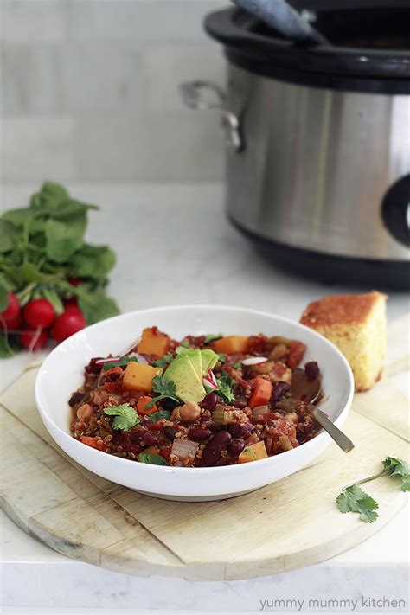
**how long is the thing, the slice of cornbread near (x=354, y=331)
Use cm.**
6.7 centimeters

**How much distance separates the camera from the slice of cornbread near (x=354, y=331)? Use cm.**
90.3 centimeters

